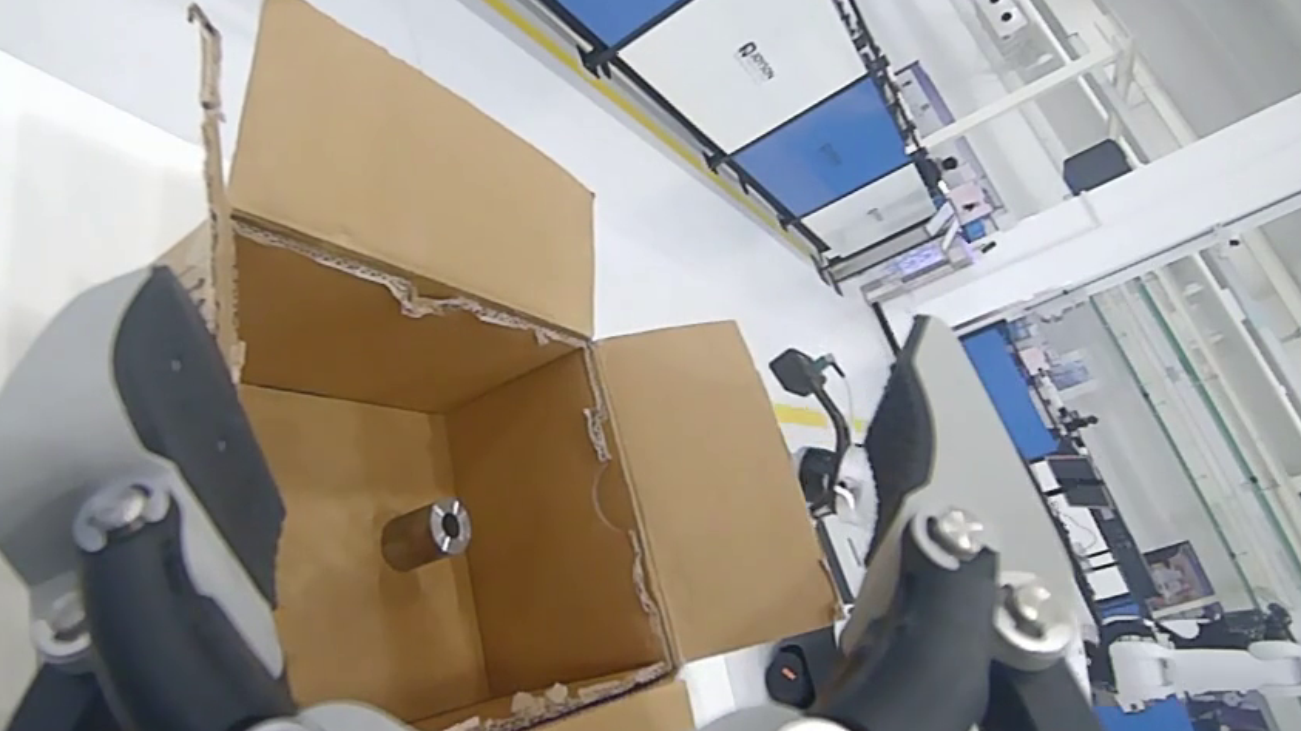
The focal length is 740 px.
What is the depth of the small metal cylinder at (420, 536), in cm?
50.6
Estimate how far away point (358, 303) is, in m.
0.414
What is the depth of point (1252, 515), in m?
4.783
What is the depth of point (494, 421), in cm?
58.4
